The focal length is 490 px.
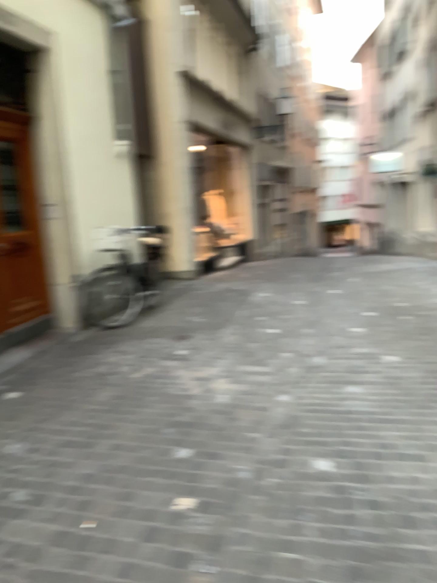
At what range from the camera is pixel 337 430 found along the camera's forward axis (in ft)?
9.49

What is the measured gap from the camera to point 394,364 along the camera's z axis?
3.91 metres

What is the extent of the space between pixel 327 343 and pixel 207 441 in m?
2.06

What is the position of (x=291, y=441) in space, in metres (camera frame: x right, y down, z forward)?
(0.41, 0.87, 2.80)

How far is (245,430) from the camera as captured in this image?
2967 mm

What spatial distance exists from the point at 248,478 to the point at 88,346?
8.94ft

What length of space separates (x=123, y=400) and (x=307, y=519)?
5.58 feet

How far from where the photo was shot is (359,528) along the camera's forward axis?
2.06m

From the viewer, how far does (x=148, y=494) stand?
237 cm

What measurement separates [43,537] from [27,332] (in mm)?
3182

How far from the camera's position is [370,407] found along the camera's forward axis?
10.4 ft

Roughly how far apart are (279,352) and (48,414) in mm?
2040

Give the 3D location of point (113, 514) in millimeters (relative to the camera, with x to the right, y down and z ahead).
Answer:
(-479, 1020, 2229)

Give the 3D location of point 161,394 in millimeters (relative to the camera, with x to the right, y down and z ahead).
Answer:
(-419, 756, 3564)

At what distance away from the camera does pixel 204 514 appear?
7.25ft

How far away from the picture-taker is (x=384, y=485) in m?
2.33

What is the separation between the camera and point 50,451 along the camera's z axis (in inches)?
110
